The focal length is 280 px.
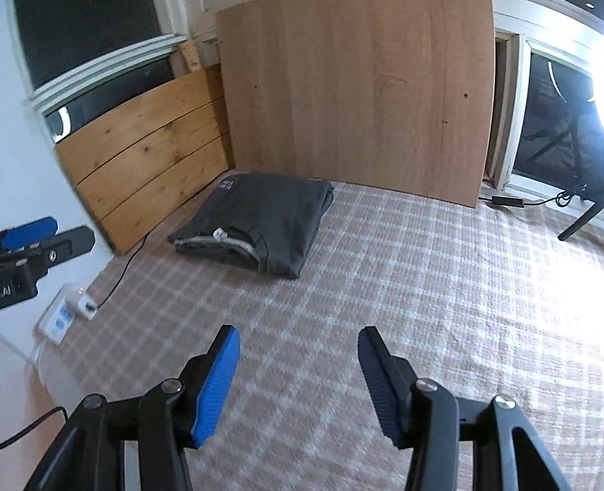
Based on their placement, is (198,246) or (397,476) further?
(198,246)

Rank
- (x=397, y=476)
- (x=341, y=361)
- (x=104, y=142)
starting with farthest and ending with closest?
(x=104, y=142), (x=341, y=361), (x=397, y=476)

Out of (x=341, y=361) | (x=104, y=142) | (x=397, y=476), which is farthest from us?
(x=104, y=142)

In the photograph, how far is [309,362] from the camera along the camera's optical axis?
0.985 ft

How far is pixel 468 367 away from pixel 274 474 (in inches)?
9.38

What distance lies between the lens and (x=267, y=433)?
0.245m

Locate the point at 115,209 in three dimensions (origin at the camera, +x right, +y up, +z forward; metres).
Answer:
(-0.362, 0.075, 0.462)

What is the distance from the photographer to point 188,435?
0.058 metres

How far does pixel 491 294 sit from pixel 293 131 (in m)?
0.459

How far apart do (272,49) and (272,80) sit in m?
0.066

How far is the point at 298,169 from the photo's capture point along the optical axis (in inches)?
23.17

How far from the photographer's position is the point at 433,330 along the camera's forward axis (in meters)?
0.303

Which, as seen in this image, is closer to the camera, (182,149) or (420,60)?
(420,60)

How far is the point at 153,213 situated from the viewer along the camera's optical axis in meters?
0.535

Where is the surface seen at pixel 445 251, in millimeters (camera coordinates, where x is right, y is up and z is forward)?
(216, -7, 387)

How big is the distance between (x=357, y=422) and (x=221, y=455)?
0.484 feet

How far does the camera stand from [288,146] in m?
0.567

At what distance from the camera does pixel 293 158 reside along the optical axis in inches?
22.84

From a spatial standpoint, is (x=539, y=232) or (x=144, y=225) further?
(x=144, y=225)

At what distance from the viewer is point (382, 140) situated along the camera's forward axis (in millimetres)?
470

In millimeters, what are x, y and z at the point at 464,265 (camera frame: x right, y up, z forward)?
(236, -27, 363)

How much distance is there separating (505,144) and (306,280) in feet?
1.505

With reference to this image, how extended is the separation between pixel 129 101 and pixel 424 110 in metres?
0.539
